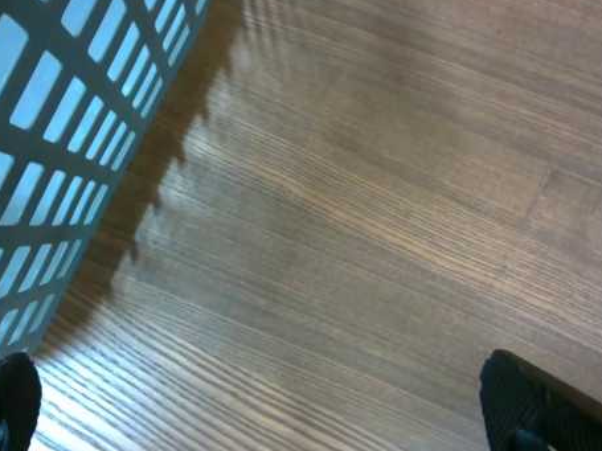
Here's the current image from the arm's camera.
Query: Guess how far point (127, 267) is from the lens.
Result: about 0.294 metres
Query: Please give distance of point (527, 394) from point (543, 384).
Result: about 0.003 metres
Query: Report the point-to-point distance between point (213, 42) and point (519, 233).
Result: about 0.255 metres
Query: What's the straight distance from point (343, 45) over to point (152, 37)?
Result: about 0.151 metres
